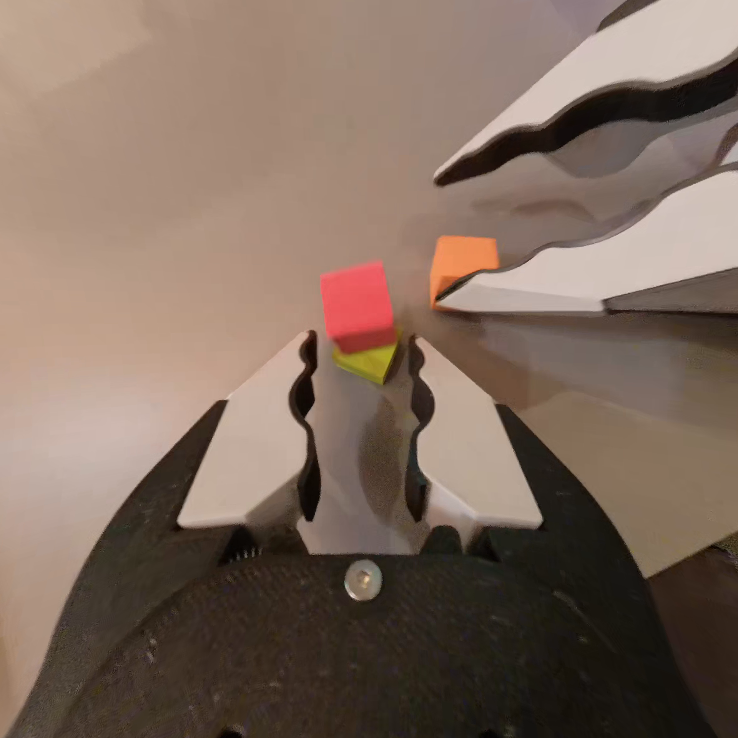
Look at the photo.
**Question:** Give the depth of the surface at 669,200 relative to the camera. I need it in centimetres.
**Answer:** About 8.4 centimetres

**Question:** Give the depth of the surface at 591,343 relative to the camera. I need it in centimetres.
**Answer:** About 16.0 centimetres

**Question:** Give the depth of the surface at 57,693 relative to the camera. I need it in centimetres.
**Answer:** About 4.2 centimetres

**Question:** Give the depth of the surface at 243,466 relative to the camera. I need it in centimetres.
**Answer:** About 7.4 centimetres

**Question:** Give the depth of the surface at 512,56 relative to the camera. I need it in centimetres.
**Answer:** About 17.9 centimetres

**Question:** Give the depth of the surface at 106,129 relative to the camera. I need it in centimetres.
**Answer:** About 18.6 centimetres

